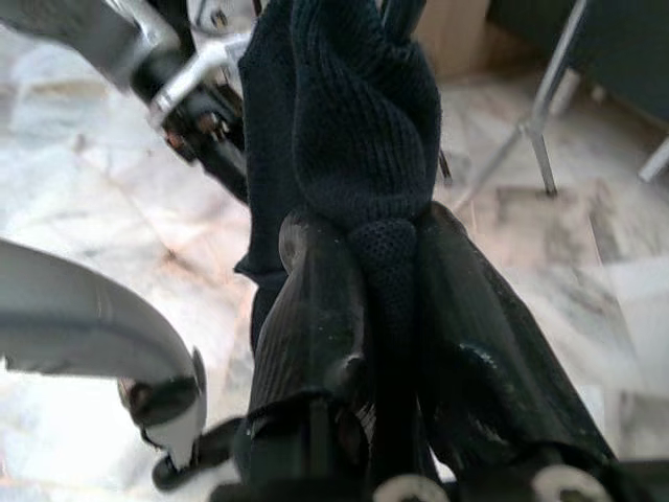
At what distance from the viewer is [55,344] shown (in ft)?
1.19

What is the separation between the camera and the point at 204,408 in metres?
0.59

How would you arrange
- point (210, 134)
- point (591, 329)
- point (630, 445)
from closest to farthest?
point (210, 134) < point (630, 445) < point (591, 329)

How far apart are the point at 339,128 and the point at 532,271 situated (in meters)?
1.13

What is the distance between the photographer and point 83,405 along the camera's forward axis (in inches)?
33.27

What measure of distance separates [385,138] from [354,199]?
1.1cm

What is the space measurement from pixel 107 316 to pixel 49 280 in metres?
0.06

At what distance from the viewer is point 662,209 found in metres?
1.23

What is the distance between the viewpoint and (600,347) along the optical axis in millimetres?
956

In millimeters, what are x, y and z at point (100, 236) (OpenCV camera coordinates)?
(-632, -19, 1114)

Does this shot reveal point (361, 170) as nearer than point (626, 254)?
Yes

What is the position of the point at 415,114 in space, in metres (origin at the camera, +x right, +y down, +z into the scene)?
(0.014, -0.023, 0.073)

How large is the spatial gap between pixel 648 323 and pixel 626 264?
0.17m

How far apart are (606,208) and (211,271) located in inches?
45.02

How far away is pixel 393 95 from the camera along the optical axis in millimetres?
70

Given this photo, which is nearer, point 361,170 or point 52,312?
point 361,170

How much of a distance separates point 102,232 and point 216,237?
1.017 ft

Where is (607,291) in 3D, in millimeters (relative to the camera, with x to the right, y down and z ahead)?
(688, 120, 1047)

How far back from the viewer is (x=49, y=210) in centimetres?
116.1

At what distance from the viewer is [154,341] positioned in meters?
0.46

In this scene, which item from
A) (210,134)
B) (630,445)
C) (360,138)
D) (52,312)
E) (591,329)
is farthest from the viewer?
(591,329)

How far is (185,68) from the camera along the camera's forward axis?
250 millimetres
